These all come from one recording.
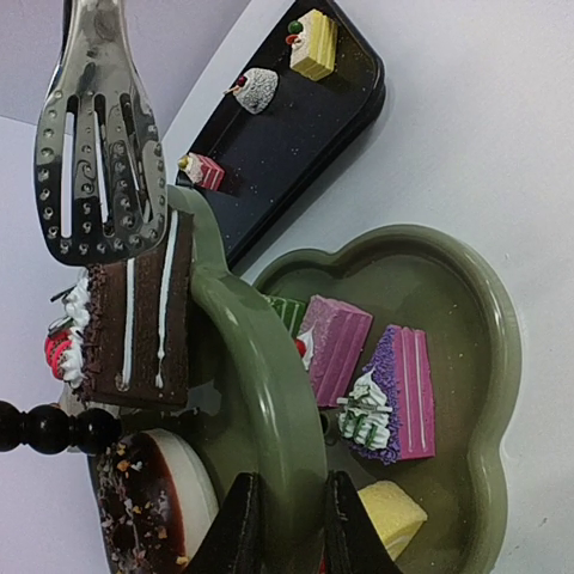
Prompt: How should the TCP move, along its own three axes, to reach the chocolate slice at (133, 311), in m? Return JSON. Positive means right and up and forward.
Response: {"right_m": -0.052, "up_m": 0.025, "forward_m": 0.047}

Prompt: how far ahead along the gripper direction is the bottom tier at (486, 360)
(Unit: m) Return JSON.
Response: {"value_m": 0.090}

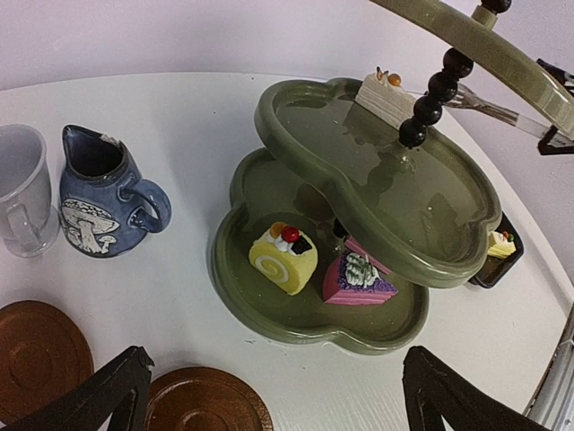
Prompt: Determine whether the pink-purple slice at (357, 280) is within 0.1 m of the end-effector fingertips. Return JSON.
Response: {"value": false}

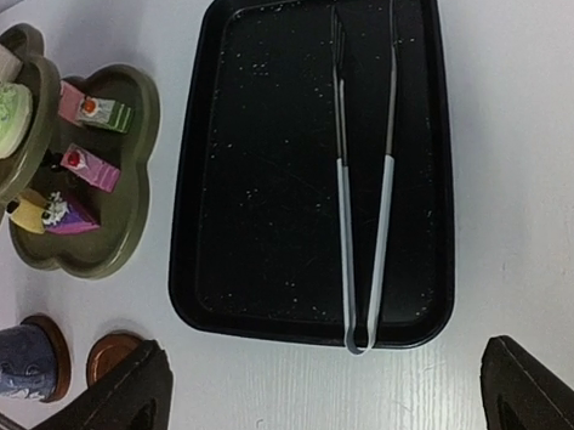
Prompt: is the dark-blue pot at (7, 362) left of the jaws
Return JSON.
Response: {"value": true}

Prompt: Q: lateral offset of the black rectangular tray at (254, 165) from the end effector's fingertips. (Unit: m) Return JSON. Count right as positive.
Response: {"right_m": -0.064}

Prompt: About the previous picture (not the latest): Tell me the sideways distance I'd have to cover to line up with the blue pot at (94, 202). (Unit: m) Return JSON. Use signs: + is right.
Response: {"right_m": -0.142}

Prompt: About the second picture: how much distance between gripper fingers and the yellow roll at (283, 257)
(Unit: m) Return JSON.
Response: {"value_m": 0.164}

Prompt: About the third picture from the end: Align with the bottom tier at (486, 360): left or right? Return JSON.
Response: {"value": "right"}

